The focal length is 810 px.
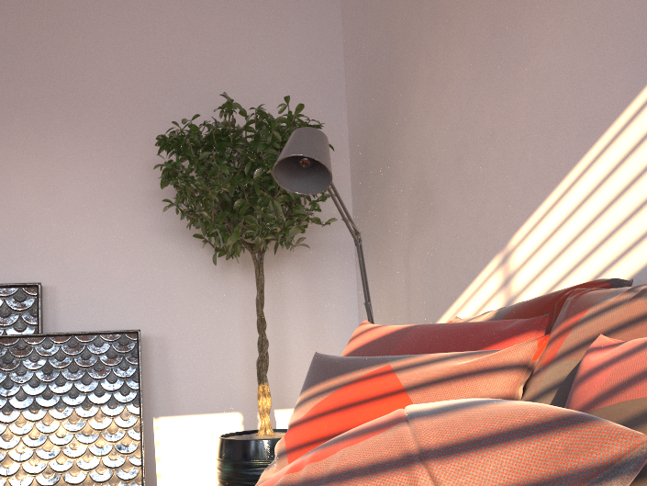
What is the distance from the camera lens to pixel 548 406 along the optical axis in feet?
3.09

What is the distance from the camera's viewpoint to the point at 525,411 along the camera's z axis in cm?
94

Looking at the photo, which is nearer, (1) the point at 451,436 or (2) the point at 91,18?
(1) the point at 451,436

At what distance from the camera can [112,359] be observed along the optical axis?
349 cm

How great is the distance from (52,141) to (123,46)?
0.58 m

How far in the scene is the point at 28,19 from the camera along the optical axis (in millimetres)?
3770

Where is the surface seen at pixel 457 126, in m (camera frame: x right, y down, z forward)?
(0.47, -0.41, 2.90)

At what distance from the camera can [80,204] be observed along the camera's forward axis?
3717 millimetres

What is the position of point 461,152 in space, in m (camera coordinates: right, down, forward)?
(0.48, -0.31, 2.88)

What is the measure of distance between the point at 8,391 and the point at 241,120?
1661 mm

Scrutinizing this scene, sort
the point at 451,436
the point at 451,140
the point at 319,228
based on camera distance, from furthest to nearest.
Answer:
the point at 319,228
the point at 451,140
the point at 451,436

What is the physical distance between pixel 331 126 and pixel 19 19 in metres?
1.57

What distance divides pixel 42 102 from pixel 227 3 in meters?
1.03

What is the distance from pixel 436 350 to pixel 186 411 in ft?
6.93

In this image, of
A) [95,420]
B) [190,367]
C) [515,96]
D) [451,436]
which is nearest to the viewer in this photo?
[451,436]

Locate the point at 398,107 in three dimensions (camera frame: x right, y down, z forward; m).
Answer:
(0.31, -0.57, 3.44)

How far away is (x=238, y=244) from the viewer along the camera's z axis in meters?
3.41

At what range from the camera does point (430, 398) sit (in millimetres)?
1576

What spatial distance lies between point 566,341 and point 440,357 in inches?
10.0

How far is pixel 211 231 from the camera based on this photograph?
336cm

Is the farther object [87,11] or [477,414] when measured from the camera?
[87,11]

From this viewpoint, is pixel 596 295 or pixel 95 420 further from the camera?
pixel 95 420

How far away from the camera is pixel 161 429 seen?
368cm
